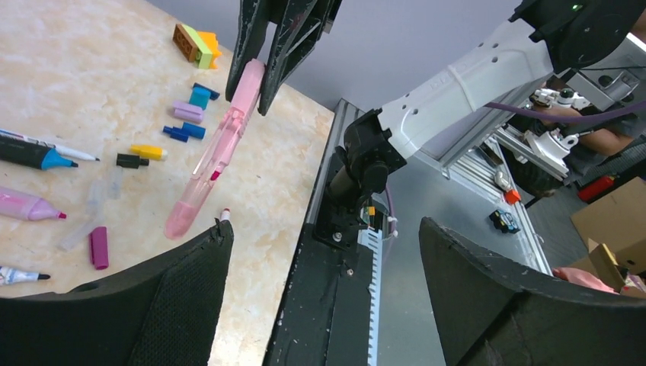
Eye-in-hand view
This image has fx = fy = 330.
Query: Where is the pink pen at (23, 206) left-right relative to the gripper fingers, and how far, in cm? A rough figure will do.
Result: 28 cm left.
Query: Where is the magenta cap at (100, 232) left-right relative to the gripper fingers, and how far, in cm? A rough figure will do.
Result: 22 cm left.
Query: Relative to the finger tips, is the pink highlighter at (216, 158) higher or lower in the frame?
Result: Higher.
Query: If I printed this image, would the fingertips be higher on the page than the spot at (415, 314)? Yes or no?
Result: Yes.
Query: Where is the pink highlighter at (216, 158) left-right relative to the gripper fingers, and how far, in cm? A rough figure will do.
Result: 7 cm left.
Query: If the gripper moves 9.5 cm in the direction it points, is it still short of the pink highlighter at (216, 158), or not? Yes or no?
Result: No.
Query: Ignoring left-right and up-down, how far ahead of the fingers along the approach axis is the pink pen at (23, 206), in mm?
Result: 92 mm.
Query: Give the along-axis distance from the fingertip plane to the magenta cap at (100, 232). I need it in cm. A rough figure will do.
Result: 9 cm.
